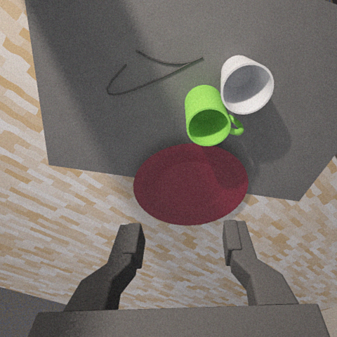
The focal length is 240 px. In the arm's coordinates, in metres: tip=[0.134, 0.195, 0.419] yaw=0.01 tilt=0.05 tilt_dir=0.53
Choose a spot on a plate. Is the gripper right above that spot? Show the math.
Plate: at (190, 184)
Where the gripper would land: (177, 57)
Gap right in the picture: about 0.012 m
Gap up in the picture: about -0.277 m
Picture right, in the arm's axes = (cos(yaw), sin(yaw)) = (cos(0.01), sin(0.01)) = (1.000, 0.010)
Picture up, in the arm's axes = (-sin(yaw), cos(yaw)) = (-0.010, 1.000)
Move = gap right * picture right + gap up * picture up = 0.012 * (1.000, 0.010) + (-0.277) * (-0.010, 1.000) = (0.015, -0.277) m
New position = tip + move = (0.134, 0.195) + (0.015, -0.277) = (0.149, -0.082) m
Length of the move = sqrt(0.015^2 + (-0.277)^2) = 0.277 m
Lined up (within 0.02 m)? 0.277 >= 0.02, so no
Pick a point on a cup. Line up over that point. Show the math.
Cup: at (245, 85)
Where the gripper would land: (177, 57)
Gap right in the picture: about 0.114 m
Gap up in the picture: about -0.046 m
Picture right, in the arm's axes = (cos(yaw), sin(yaw)) = (cos(0.01), sin(0.01)) = (1.000, 0.010)
Picture up, in the arm's axes = (-sin(yaw), cos(yaw)) = (-0.010, 1.000)
Move = gap right * picture right + gap up * picture up = 0.114 * (1.000, 0.010) + (-0.046) * (-0.010, 1.000) = (0.114, -0.045) m
New position = tip + move = (0.134, 0.195) + (0.114, -0.045) = (0.248, 0.150) m
Length of the move = sqrt(0.114^2 + (-0.045)^2) = 0.123 m
Lined up before moving (within 0.02 m)? 0.123 >= 0.02, so no
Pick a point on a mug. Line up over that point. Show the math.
Mug: at (208, 121)
Where the gripper would land: (177, 57)
Gap right in the picture: about 0.052 m
Gap up in the picture: about -0.111 m
Picture right, in the arm's axes = (cos(yaw), sin(yaw)) = (cos(0.01), sin(0.01)) = (1.000, 0.010)
Picture up, in the arm's axes = (-sin(yaw), cos(yaw)) = (-0.010, 1.000)
Move = gap right * picture right + gap up * picture up = 0.052 * (1.000, 0.010) + (-0.111) * (-0.010, 1.000) = (0.053, -0.110) m
New position = tip + move = (0.134, 0.195) + (0.053, -0.110) = (0.187, 0.085) m
Length of the move = sqrt(0.053^2 + (-0.110)^2) = 0.122 m
Lined up before moving (within 0.02 m)? 0.122 >= 0.02, so no
